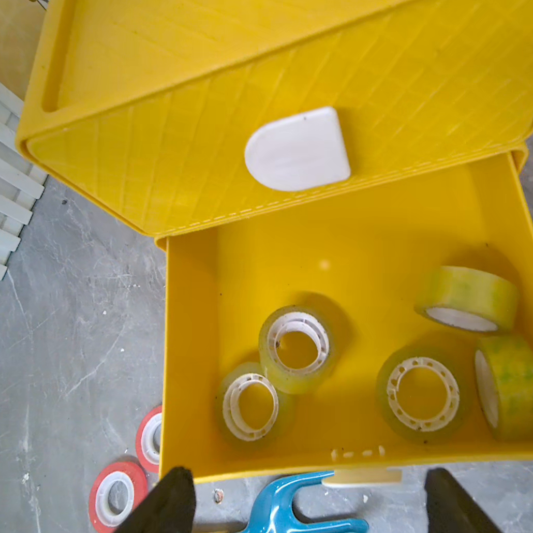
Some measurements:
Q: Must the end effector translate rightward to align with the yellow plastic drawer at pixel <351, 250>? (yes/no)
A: Yes.
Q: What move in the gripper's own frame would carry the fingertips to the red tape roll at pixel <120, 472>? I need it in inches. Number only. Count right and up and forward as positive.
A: (-6.4, -7.2, 5.6)
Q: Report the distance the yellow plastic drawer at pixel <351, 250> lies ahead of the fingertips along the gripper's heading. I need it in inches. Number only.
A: 6.2
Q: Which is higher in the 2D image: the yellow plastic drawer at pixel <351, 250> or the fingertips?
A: The yellow plastic drawer at pixel <351, 250>.
